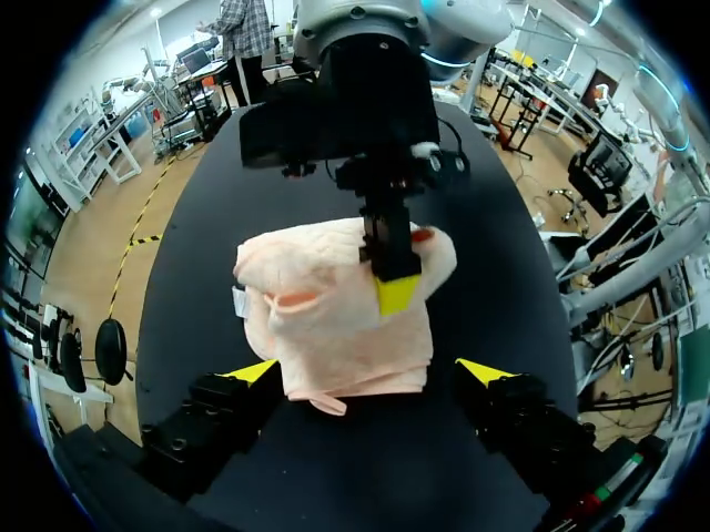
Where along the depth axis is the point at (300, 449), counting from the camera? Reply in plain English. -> The point at (300, 449) lies at roughly 19.3 cm from the camera.
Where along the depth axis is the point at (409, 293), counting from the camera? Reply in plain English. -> The point at (409, 293) lies at roughly 15.4 cm from the camera.
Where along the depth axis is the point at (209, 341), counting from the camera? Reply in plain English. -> The point at (209, 341) lies at roughly 23.3 cm from the camera.
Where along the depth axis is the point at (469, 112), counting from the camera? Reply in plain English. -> The point at (469, 112) lies at roughly 173.2 cm from the camera.
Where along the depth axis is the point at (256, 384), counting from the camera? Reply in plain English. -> The point at (256, 384) lies at roughly 8.5 cm from the camera.
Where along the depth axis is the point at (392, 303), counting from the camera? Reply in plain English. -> The point at (392, 303) lies at roughly 15.5 cm from the camera.
